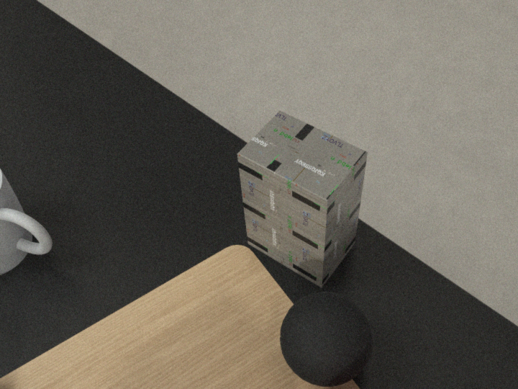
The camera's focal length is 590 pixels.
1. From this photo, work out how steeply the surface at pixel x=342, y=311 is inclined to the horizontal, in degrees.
22
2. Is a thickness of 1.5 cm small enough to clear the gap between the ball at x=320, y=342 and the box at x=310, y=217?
Yes.
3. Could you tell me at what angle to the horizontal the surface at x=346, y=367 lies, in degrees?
64
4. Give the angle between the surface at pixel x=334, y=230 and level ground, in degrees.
90
